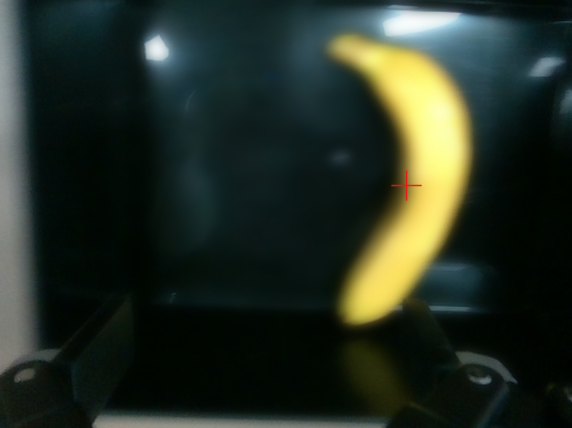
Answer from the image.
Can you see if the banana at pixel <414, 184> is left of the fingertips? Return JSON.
{"answer": false}
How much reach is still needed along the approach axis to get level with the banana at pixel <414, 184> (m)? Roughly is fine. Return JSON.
{"answer_m": 0.11}
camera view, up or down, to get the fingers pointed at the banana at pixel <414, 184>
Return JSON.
{"answer": "up"}
